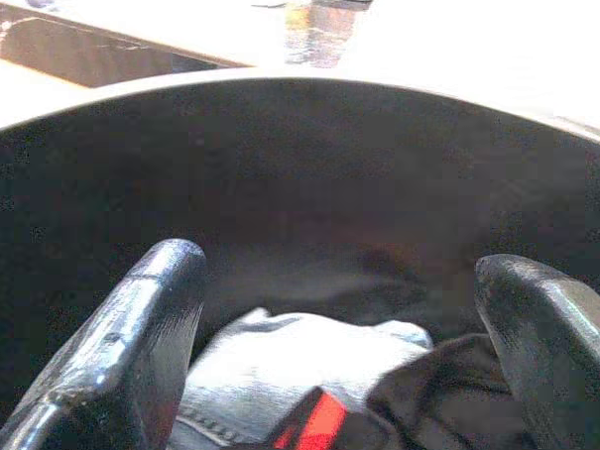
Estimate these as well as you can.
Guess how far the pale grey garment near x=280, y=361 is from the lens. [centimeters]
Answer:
about 23.4 centimeters
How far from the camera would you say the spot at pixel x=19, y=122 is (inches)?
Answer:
about 5.8 inches
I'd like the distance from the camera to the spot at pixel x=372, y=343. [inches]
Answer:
about 9.3 inches
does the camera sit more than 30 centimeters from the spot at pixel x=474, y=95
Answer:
no
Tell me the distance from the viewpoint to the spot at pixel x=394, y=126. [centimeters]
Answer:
about 18.9 centimeters
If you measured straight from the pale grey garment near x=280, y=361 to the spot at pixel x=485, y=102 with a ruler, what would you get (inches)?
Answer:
about 6.7 inches
